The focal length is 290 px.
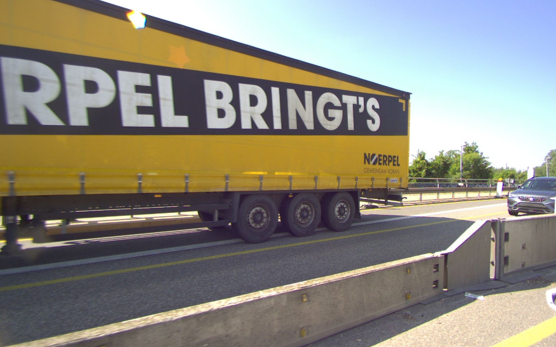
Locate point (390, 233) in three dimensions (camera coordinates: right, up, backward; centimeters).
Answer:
(286, -146, -738)

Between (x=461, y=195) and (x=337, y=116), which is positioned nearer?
(x=337, y=116)

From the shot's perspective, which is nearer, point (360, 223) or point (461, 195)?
point (360, 223)

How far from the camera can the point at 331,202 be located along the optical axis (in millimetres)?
7654

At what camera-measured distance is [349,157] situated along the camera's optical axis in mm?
7823

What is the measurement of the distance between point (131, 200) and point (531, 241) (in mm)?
6831

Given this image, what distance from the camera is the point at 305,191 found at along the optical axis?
7.58 m

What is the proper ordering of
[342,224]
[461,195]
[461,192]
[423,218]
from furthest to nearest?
[461,192]
[461,195]
[423,218]
[342,224]

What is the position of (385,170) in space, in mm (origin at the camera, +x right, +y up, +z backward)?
(3207, 75, -8696)

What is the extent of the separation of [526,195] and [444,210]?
3104 mm

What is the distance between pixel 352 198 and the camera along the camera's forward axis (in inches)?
315

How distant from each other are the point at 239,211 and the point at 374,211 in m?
4.03

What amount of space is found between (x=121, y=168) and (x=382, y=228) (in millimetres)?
6554

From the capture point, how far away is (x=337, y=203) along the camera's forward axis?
7.69m

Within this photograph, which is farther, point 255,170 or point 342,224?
point 342,224

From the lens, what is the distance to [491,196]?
2106cm

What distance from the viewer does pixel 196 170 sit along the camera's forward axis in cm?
540

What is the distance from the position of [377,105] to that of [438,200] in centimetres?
1056

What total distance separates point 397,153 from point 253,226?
4.96 m

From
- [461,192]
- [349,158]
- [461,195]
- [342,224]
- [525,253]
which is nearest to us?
[525,253]

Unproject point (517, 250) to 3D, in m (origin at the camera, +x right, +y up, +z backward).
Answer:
(3.84, -1.19, -4.64)

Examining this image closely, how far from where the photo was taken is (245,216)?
8307 mm

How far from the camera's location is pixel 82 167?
14.4 feet
